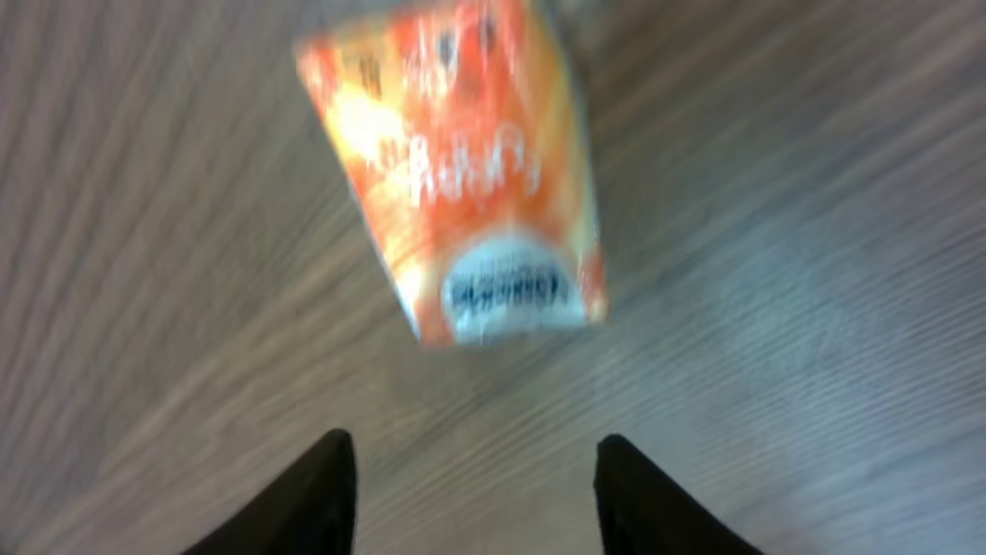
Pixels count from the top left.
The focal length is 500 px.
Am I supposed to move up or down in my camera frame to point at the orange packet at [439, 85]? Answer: up
